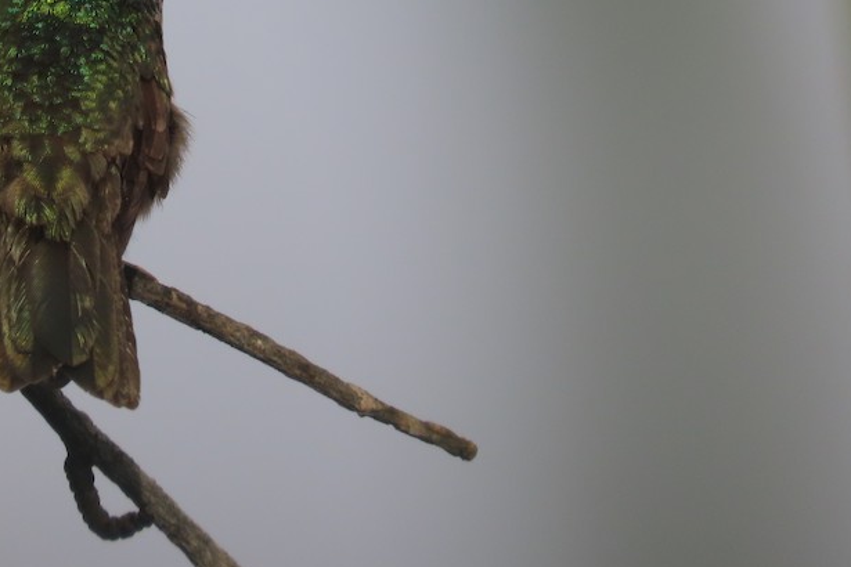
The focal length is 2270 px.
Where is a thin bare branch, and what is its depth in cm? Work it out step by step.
Pixel: (288, 360)
Edges: (125, 277), (473, 457)
Span in the image = √((473 - 125)² + (457 - 277)²) = 392 px
True span ≈ 3.7 cm
Depth = focal length · true span / span in the image = 2270 · 3.7 / 392 = 21.4 cm
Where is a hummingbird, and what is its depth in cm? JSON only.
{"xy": [69, 101], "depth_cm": 27.9}
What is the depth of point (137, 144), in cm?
28.1
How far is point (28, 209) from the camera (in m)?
0.26
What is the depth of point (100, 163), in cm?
27.2
